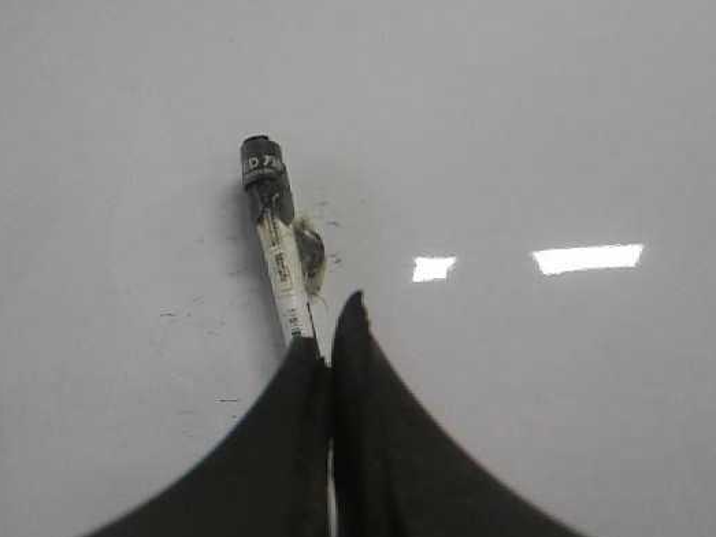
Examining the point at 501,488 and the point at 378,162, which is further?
the point at 378,162

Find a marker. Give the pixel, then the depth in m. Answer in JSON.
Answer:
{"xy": [278, 245], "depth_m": 0.303}

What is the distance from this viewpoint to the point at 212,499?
0.070m

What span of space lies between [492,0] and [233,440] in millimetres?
310

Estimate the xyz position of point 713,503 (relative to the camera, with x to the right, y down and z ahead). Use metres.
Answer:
(0.161, 0.106, 0.318)

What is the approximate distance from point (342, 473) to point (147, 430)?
9.57 inches

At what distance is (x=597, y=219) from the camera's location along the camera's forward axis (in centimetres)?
33.0

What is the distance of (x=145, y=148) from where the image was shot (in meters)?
0.334

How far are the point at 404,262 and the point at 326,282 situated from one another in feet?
0.130

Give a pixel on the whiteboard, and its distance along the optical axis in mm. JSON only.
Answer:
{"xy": [555, 97], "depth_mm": 335}

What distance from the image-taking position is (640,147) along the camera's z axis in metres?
0.333

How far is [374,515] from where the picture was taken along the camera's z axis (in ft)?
0.249

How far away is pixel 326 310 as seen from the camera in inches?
12.88

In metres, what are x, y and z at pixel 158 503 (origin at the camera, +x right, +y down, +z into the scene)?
(-0.020, 0.024, 0.069)

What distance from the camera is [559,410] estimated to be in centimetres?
32.2

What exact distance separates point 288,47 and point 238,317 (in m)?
0.139

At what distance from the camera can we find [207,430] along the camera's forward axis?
1.056 ft

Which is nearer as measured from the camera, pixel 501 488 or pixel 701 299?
pixel 501 488
